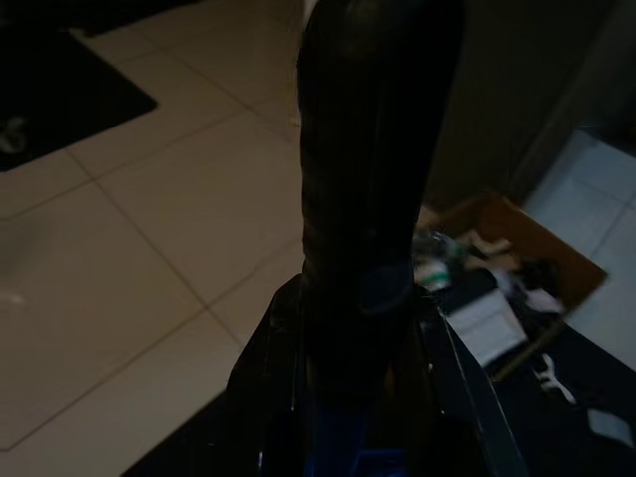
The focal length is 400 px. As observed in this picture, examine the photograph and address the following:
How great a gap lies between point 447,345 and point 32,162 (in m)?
1.322

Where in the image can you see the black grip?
(377, 179)

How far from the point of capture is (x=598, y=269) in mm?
786

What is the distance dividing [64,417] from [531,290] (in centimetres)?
96.2

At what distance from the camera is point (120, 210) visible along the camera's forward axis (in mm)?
1010

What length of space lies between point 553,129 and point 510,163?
0.106 metres

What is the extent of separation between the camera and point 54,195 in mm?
1021

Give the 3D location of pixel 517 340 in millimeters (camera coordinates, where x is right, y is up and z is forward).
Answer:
(357, -183, 712)

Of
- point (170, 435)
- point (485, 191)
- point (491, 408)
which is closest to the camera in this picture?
point (491, 408)

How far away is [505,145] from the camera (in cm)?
82.9

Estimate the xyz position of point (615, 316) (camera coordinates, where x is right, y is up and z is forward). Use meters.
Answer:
(0.690, -0.181, 0.918)

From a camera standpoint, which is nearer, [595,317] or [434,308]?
[434,308]

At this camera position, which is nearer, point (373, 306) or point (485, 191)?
point (373, 306)

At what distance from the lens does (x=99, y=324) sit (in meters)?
0.832

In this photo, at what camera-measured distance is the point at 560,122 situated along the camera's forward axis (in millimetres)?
741

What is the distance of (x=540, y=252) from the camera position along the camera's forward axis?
867mm

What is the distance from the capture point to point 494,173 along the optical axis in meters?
0.876

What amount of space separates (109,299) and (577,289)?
100.6 centimetres
